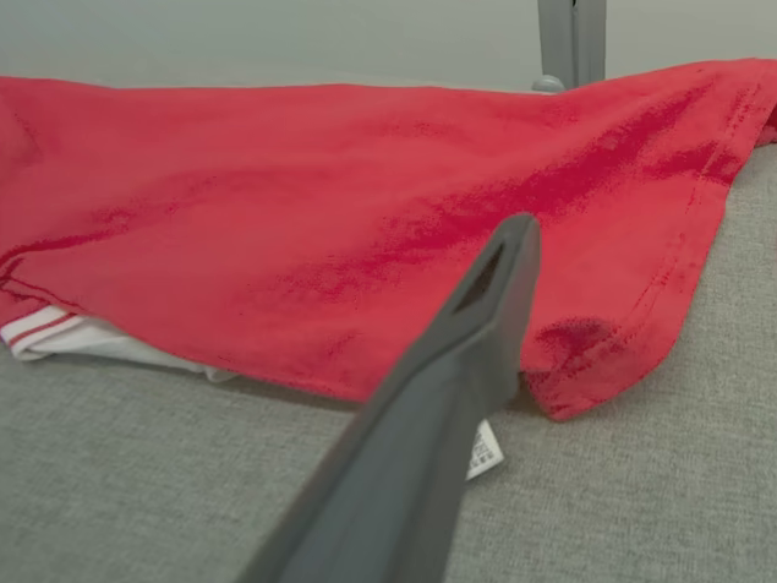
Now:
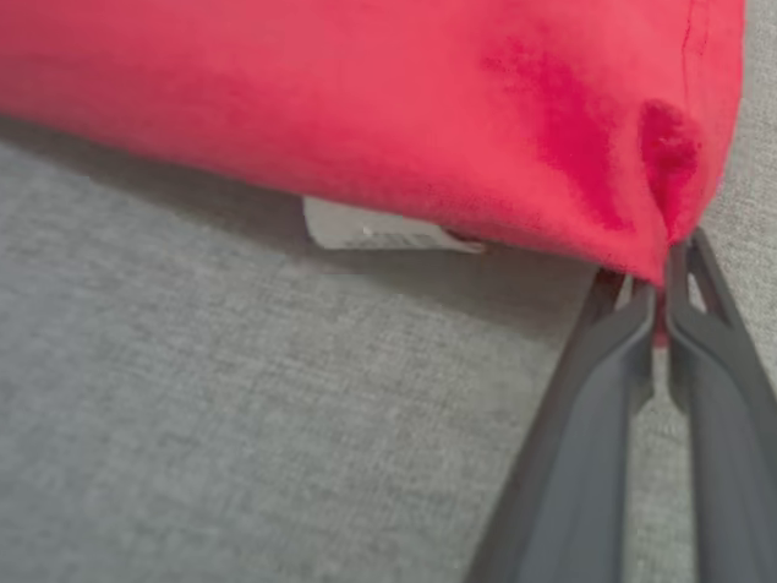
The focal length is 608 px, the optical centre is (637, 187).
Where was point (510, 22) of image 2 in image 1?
[563, 305]
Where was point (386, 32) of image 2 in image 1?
hidden
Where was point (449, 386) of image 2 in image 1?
out of view
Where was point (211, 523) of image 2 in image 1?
out of view
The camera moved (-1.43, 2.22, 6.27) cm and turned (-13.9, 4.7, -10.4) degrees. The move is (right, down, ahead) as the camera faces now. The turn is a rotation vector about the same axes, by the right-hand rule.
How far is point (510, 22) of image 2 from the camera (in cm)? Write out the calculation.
Match in image 1: (563, 305)
Lens distortion: small
Without the rotation = (563, 305) rotated by (13.9, -4.7, 10.4) degrees = (506, 138)
Parallax in y = 138 - 22 = 116 px
Pixels from centre = 138 - 187 = -49 px
Depth = (focal length · move down - pixels from centre · move ahead) / parallax = (608 · 2.22 - (-49) · 6.27) / 116 = (1349.76 - (-307.23)) / 116 = 1656.99 / 116 = 14.3 cm
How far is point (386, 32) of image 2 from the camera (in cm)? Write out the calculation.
Match in image 1: hidden, so can't triangulate
Depth by eye ≈ 13.9 cm
